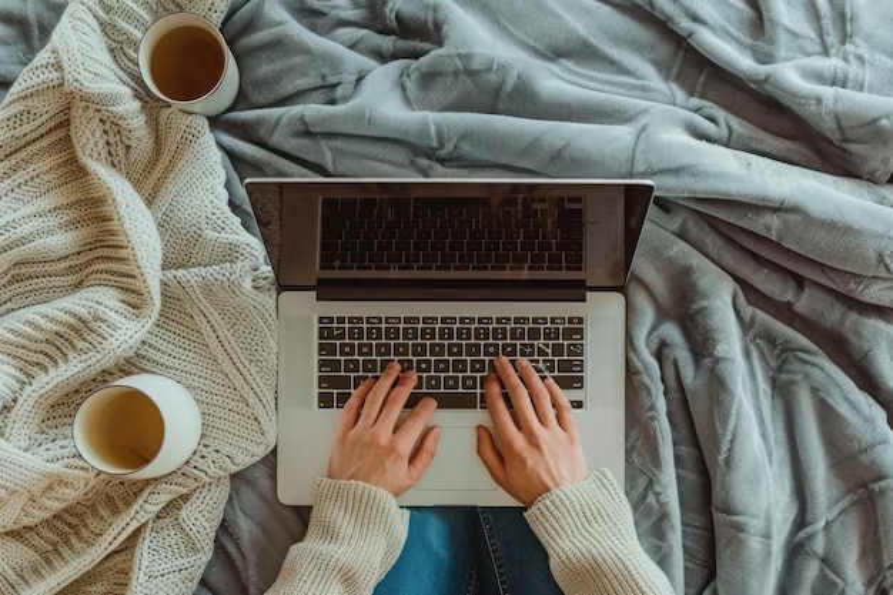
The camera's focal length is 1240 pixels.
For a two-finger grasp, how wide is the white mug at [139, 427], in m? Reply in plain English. 0.10 m or so.
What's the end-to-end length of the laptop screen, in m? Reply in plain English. That's around 0.36 m.
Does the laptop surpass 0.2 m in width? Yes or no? Yes.
